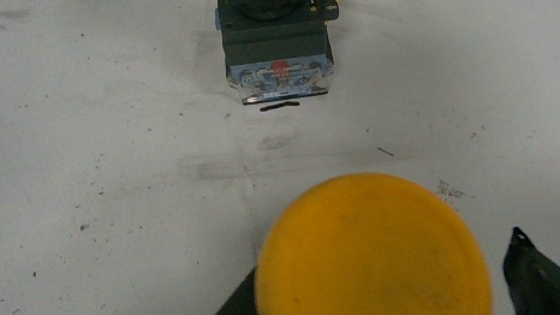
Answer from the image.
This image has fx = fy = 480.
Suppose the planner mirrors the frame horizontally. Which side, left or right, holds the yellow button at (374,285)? left
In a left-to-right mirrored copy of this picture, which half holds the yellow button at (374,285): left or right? left
